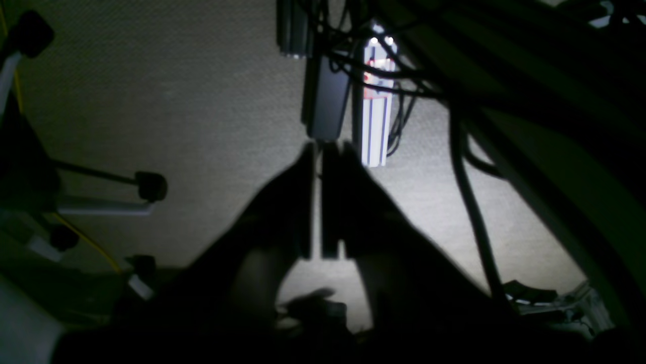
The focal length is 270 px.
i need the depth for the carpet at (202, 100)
59.4 cm
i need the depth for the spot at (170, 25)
50.2 cm
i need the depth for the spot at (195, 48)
52.7 cm
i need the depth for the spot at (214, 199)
78.9 cm
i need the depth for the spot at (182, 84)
57.2 cm
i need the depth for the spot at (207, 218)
84.0 cm
